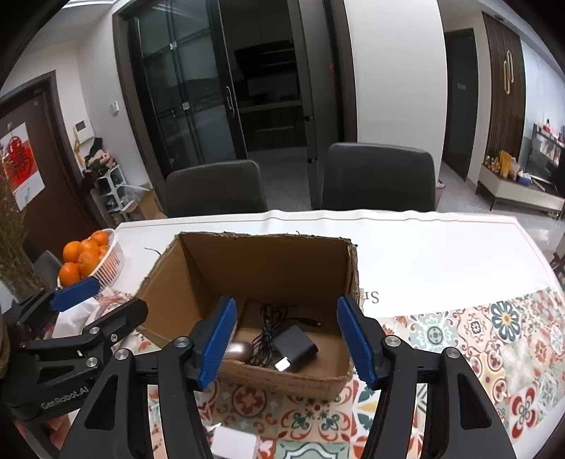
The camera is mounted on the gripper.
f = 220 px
depth to the point at (294, 271)	10.6 in.
measured depth of the white table seen at (441, 254)	14.5 in.
closest between the black power adapter and the point at (465, 264)	The black power adapter.
measured depth of the open cardboard box seen at (265, 268)	10.9 in.
the point at (321, 419) depth (from camera)	8.0 in.
